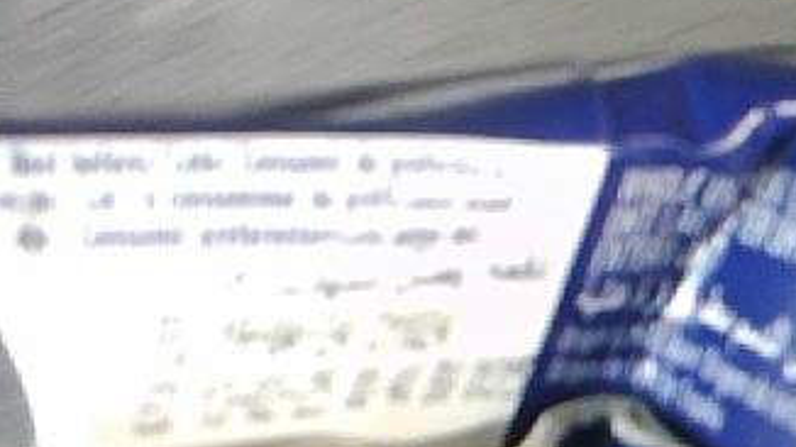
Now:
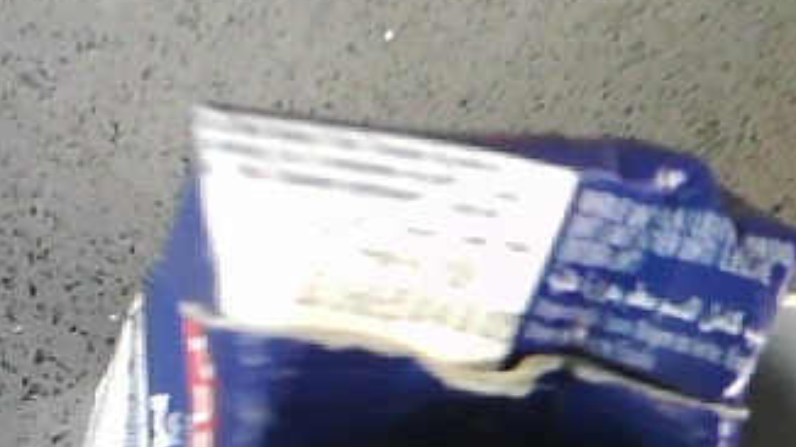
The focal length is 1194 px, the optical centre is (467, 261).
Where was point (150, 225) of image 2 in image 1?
hidden
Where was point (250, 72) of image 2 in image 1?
hidden
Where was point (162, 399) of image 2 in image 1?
moved
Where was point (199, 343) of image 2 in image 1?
moved
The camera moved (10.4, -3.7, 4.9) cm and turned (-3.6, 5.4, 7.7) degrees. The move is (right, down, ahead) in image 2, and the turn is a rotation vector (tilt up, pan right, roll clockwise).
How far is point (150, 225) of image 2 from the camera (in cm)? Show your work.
Match in image 1: hidden, so can't triangulate
Depth by eye ≈ 32.5 cm
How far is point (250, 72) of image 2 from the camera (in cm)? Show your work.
Match in image 1: hidden, so can't triangulate
Depth by eye ≈ 34.5 cm
